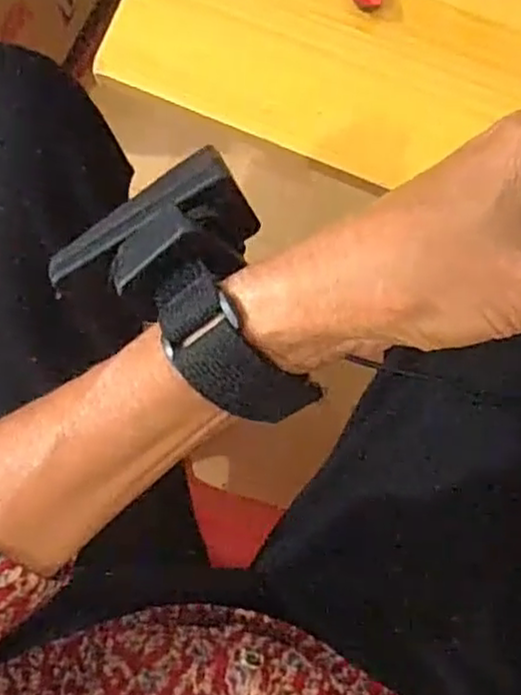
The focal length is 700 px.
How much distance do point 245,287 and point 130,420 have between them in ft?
0.19

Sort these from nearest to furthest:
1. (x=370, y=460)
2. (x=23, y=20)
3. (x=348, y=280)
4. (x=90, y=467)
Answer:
1. (x=348, y=280)
2. (x=90, y=467)
3. (x=370, y=460)
4. (x=23, y=20)

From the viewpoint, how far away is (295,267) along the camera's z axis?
0.21m

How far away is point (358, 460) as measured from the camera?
0.46 m

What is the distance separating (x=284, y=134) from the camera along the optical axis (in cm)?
32.8

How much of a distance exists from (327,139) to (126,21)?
11.0cm

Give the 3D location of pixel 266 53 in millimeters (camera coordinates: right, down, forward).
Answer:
(3, -137, 330)

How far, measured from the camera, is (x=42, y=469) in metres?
0.23

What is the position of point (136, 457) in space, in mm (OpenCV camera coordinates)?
(-42, 37, 236)

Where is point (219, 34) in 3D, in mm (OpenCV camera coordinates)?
(-19, -146, 330)

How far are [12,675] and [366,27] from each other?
0.35 metres

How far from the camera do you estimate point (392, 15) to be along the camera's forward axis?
13.17 inches

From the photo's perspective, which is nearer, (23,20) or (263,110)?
(263,110)

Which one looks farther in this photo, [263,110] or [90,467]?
[263,110]

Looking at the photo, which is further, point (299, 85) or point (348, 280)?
point (299, 85)

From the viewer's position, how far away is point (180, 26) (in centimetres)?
33.0

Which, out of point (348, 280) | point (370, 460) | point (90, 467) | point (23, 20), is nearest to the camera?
point (348, 280)

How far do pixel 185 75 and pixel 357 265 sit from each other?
17.6 centimetres

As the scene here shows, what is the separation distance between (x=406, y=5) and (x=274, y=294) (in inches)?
8.08

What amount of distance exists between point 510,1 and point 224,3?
0.14 m

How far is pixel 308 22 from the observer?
333 millimetres

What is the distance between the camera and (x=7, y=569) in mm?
243

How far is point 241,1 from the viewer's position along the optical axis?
13.19 inches
